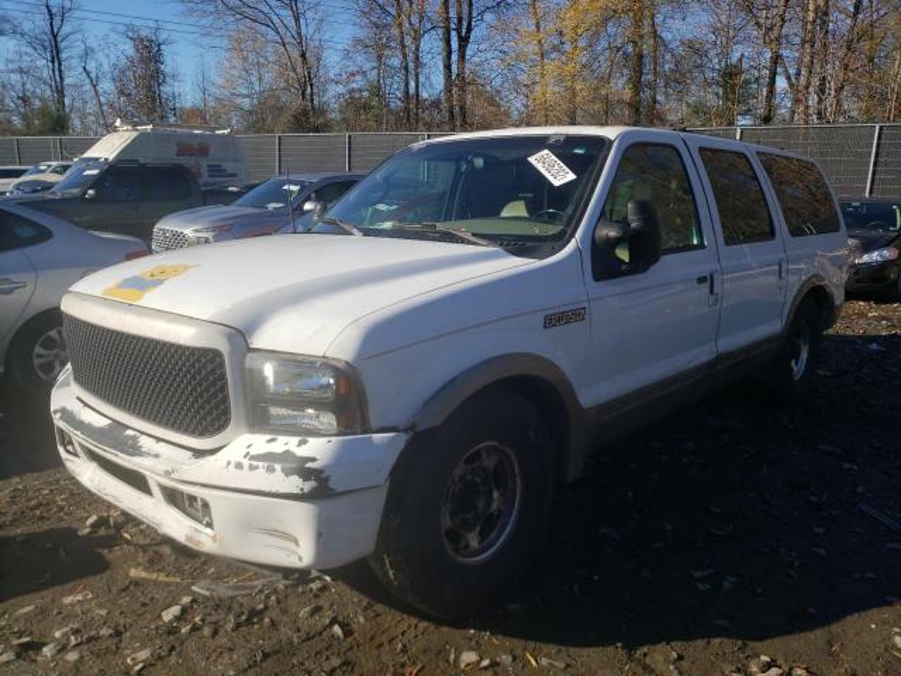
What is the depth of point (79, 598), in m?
3.129
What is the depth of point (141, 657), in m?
2.768
